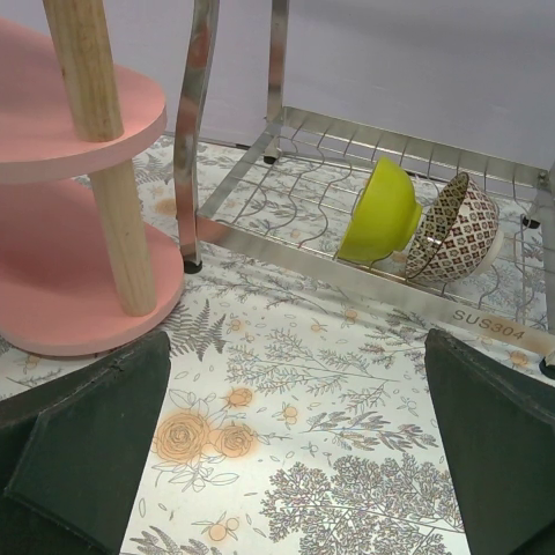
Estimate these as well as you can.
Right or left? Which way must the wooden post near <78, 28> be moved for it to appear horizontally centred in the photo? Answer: Right
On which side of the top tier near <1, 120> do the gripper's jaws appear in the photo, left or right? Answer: Right
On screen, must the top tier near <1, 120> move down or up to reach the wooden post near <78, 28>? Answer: Up
